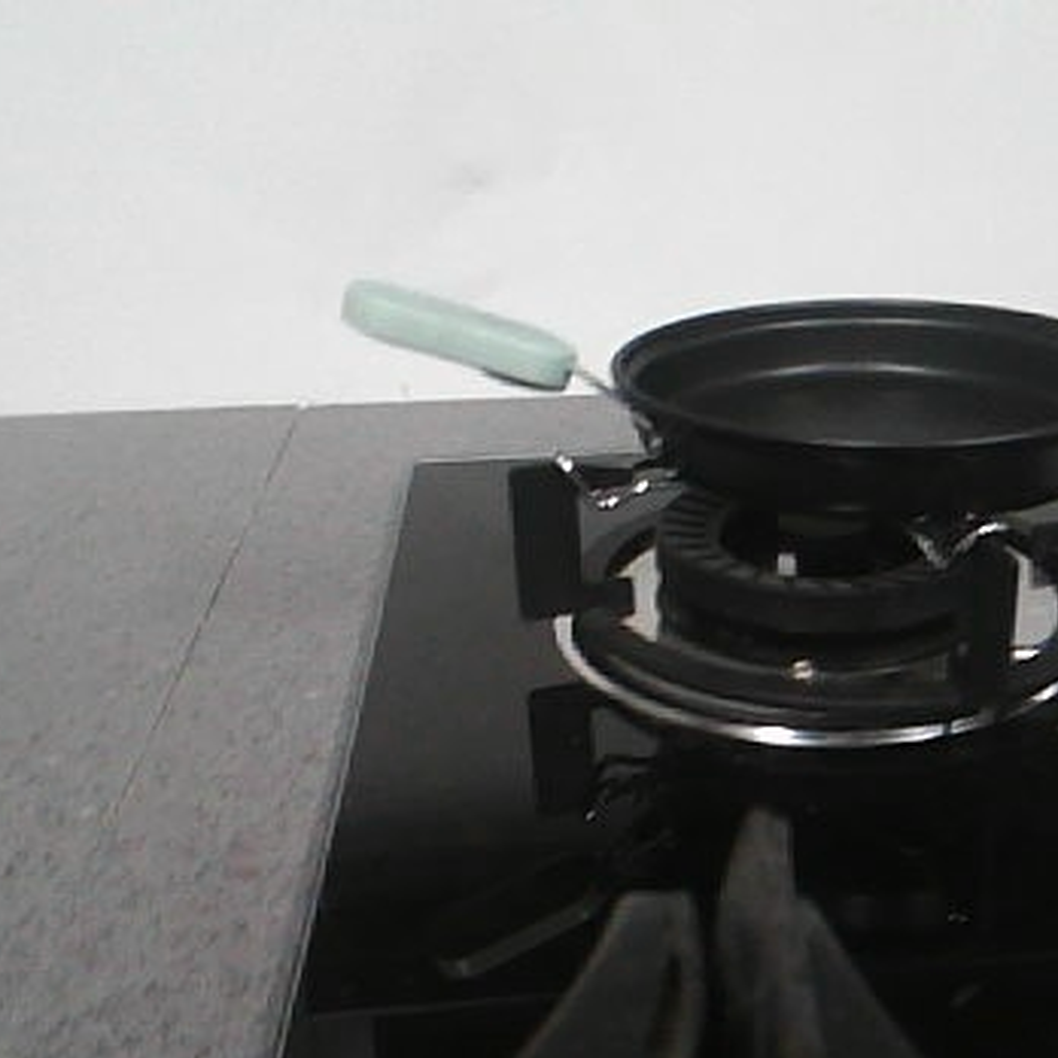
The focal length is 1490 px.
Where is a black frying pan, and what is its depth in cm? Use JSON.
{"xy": [861, 408], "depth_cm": 50.9}
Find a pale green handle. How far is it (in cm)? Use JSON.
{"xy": [436, 326], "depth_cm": 40.7}
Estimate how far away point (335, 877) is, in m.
0.371
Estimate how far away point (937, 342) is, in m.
0.521
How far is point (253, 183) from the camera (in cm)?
66.6
